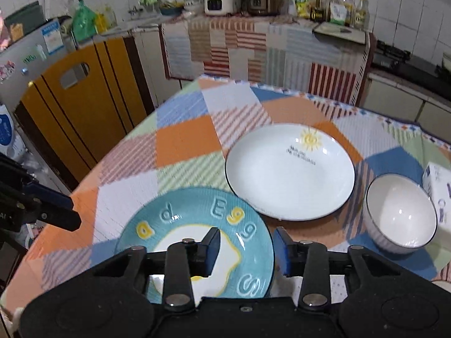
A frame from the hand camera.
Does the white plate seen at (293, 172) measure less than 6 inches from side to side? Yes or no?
no
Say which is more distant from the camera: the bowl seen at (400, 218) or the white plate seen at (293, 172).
the white plate
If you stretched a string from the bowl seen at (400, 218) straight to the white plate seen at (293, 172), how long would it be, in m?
0.188 meters
